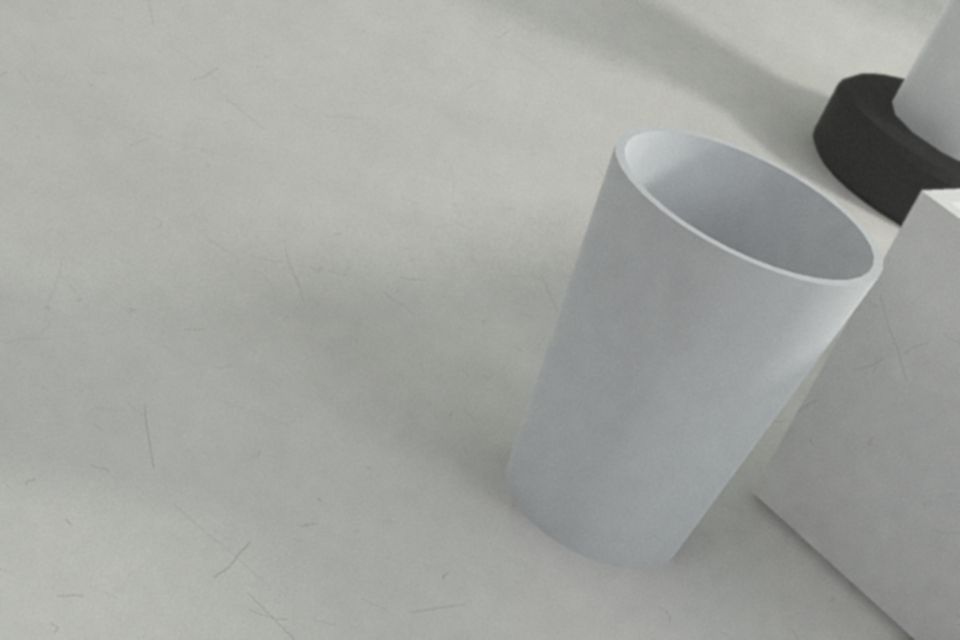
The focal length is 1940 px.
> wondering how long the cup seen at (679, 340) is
131 mm
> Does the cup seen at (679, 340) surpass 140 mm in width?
no
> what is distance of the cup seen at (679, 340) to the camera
538 mm
